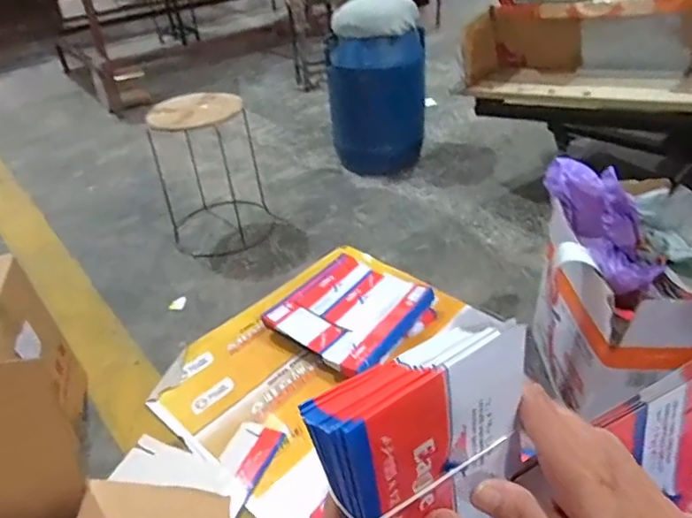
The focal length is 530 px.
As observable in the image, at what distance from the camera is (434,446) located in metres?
0.250

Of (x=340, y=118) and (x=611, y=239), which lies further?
(x=340, y=118)

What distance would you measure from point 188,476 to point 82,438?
11.51 inches

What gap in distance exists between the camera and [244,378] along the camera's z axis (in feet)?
4.280

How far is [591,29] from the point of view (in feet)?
4.811

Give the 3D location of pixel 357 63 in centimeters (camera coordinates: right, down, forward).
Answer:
(4.3, -71.0, 191.7)

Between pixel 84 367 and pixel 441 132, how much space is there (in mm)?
1679

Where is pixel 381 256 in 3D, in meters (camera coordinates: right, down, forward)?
(0.111, -0.007, 1.633)

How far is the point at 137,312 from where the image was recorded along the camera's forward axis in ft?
5.054

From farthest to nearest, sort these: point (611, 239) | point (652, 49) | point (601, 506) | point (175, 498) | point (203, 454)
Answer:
point (652, 49) > point (203, 454) > point (611, 239) > point (175, 498) > point (601, 506)

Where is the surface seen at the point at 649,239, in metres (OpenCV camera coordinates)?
(0.586, -0.037, 1.023)

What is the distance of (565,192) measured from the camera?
106.1cm

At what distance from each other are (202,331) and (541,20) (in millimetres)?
1330

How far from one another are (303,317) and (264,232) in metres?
0.515

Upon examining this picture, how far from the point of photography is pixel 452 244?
1671mm

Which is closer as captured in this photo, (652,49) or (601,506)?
(601,506)

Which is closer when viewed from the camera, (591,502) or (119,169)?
(591,502)

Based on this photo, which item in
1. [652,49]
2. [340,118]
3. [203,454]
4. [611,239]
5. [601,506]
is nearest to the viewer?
[601,506]

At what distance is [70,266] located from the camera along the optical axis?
5.725 ft

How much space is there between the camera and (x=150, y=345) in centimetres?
144.5

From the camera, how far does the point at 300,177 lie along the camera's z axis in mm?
2119

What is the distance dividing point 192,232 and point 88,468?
88.2 centimetres

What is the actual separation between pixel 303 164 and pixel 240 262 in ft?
2.253
